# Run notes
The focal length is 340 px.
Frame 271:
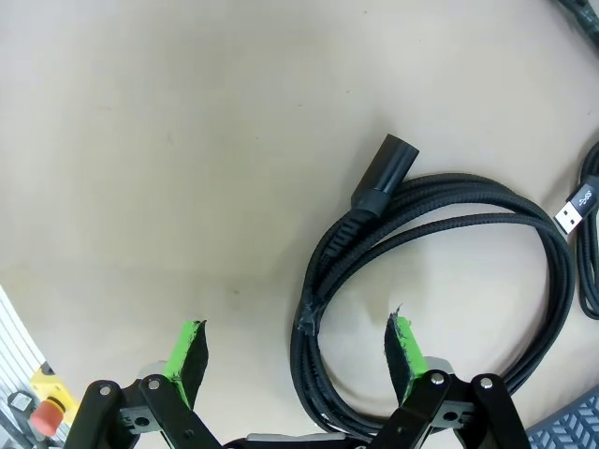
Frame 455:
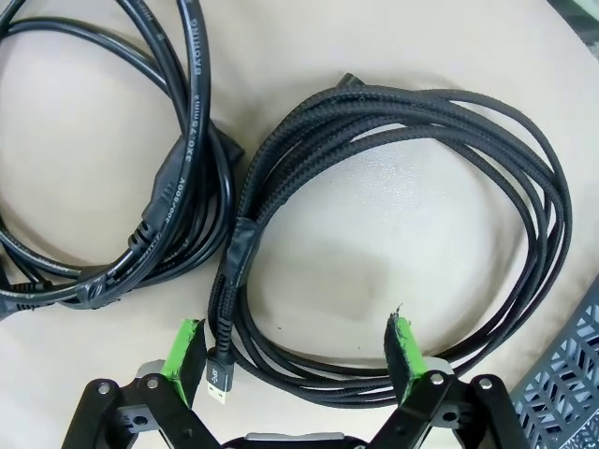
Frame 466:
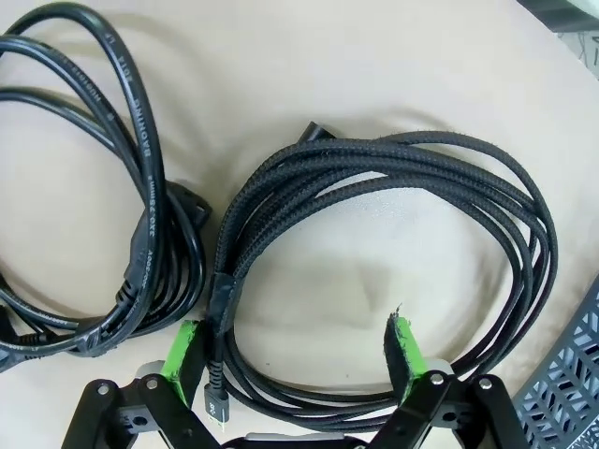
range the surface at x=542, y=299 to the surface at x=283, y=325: 14.7cm
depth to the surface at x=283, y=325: 16.0cm
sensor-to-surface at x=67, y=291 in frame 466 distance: 14.2cm
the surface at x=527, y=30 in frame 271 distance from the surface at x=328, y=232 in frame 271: 14.4cm
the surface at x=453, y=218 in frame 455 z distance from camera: 15.0cm
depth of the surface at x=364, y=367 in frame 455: 18.2cm
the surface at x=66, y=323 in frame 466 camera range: 13.9cm
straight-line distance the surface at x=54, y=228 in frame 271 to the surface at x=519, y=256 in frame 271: 24.9cm
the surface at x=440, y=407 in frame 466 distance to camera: 8.5cm
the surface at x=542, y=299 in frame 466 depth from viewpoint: 15.5cm
